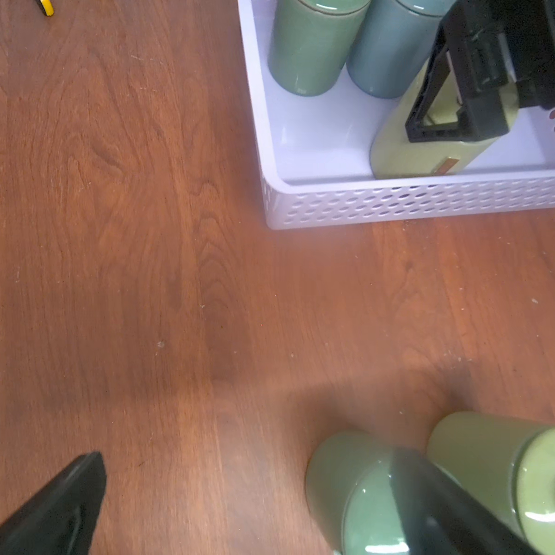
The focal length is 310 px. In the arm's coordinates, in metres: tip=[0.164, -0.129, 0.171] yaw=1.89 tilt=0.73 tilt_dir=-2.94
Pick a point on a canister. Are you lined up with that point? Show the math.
Canister: pixel (314, 26)
Spot straight below the gripper: (231, 402)
Error right in the picture ~ 0.062 m
Error up in the picture ~ 0.282 m
Picture right, in the arm's axes = (cos(yaw), sin(yaw)) = (cos(1.89), sin(1.89)) = (-0.314, 0.949)
Picture up, in the arm's axes = (-sin(yaw), cos(yaw)) = (-0.949, -0.314)
Move = error right * picture right + error up * picture up = 0.062 * (-0.314, 0.949) + 0.282 * (-0.949, -0.314) = (-0.287, -0.030) m
New position = tip + move = (0.164, -0.129) + (-0.287, -0.030) = (-0.123, -0.159) m
Distance to move = sqrt((-0.287)**2 + (-0.030)**2) = 0.289 m
Lined up (within 0.02 m)? 0.289 >= 0.02, so no
